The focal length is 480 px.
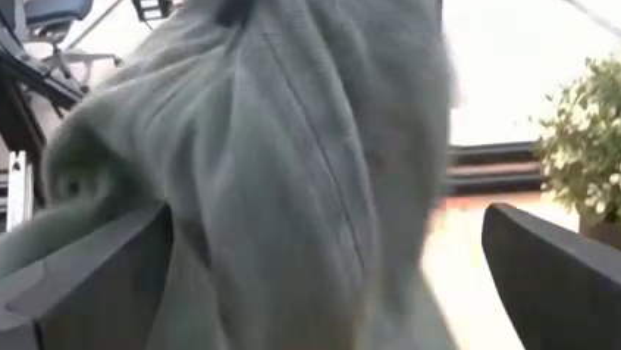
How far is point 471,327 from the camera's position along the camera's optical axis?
433mm

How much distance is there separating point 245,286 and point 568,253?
0.058m

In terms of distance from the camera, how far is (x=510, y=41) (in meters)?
2.719

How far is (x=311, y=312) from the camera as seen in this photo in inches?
3.82

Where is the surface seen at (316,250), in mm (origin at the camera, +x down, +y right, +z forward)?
(14, 1, 93)

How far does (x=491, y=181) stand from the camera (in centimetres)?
56.3

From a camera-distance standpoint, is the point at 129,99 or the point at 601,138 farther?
the point at 601,138

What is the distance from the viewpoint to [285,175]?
9.0 centimetres

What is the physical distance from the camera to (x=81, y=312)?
68 mm

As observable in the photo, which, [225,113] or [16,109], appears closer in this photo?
[225,113]

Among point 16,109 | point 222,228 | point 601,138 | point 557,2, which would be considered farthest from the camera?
point 557,2

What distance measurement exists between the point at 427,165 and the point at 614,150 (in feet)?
0.993

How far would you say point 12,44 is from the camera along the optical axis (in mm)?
487

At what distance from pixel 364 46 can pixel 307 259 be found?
0.044 meters

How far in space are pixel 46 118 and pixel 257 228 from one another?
0.561m

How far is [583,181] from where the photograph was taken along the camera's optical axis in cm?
36.1

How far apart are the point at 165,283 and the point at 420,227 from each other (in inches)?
2.27

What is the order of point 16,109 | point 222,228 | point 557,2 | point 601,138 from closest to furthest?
1. point 222,228
2. point 601,138
3. point 16,109
4. point 557,2

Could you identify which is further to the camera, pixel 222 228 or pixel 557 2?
pixel 557 2

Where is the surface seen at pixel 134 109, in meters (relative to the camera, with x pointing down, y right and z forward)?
(-0.014, -0.037, 0.098)

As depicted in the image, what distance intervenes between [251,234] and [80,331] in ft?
0.115

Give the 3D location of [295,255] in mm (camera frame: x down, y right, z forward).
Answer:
(15, -3, 93)

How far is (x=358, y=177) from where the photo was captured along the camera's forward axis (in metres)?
0.094
